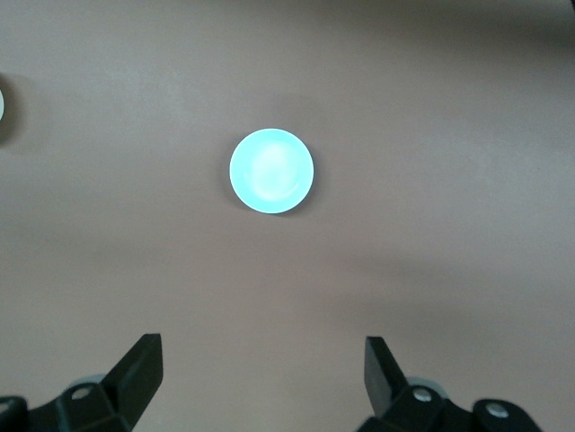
Prompt: For this image, determine the depth of the spot at column 128, row 304. Give it in centimetres. Use a full sentence.
Response: The spot at column 128, row 304 lies at roughly 57.6 cm from the camera.

Prompt: Is the gap between the camera and the spot at column 194, row 302 smaller than 20 cm?
Response: no

Prompt: What is the Euclidean distance between the spot at column 75, row 217 and the spot at column 299, row 90, in centimetres? Use a full sentence.
Response: The distance of the spot at column 75, row 217 from the spot at column 299, row 90 is about 40.9 cm.

Prompt: Please tell me the depth of the spot at column 299, row 90 as seen from the camera. Give it in centimetres. Use a full sentence.
Response: The spot at column 299, row 90 appears at a camera distance of 52.5 cm.

Prompt: Depth to the spot at column 162, row 112, please. Give it in centimetres. Use a full sentence.
Response: From the viewpoint of this photo, the spot at column 162, row 112 is 53.3 cm away.

Prompt: how far is it the spot at column 162, row 112 to the spot at column 194, row 302
Give it in centimetres. Use a full sentence.
Response: The spot at column 162, row 112 and the spot at column 194, row 302 sit about 30.7 cm from each other.

Prompt: The spot at column 469, row 149 is how far from the camera, in centimetres? Use a full sentence.
Response: The distance from the camera to the spot at column 469, row 149 is 53.3 cm.

